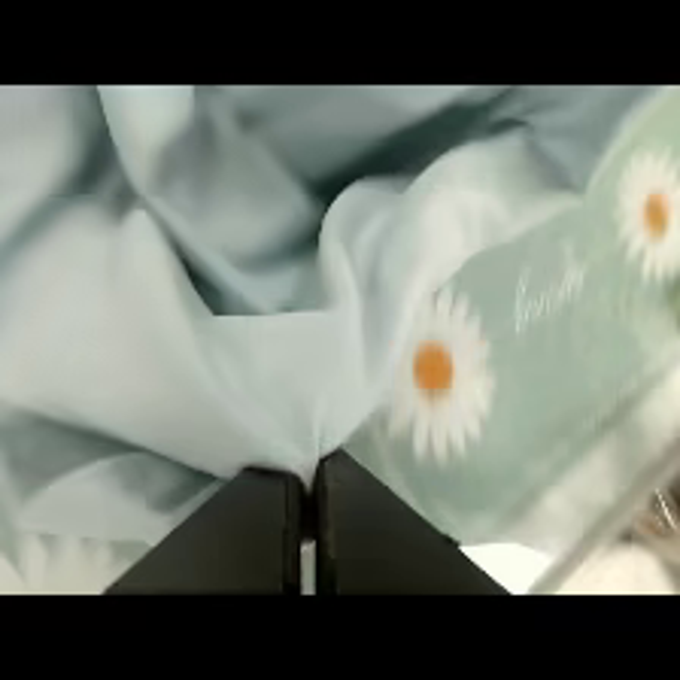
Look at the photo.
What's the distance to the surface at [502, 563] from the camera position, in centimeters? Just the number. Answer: 55.0
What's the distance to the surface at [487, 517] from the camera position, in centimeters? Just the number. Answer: 54.8
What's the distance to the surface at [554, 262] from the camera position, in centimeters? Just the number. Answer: 60.4
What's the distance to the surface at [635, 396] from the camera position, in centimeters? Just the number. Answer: 65.9
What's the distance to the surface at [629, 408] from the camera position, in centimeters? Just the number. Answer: 65.3
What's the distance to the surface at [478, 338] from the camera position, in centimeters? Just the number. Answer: 55.6
